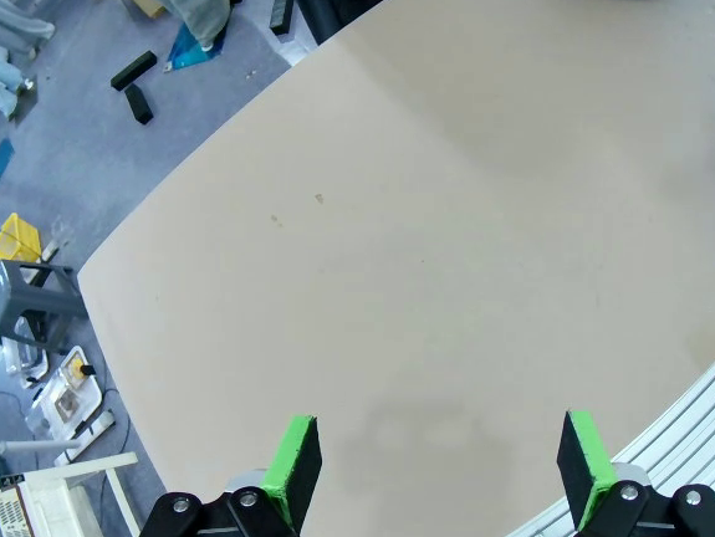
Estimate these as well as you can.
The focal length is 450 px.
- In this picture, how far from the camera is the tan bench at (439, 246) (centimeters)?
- It's roughly 44.1 cm from the lens.
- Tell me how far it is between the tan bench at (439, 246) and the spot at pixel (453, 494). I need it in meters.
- 0.243 m or so.
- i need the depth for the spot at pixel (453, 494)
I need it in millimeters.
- Roughly 386 mm from the viewpoint.
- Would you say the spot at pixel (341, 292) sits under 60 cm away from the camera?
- yes
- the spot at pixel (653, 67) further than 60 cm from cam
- no
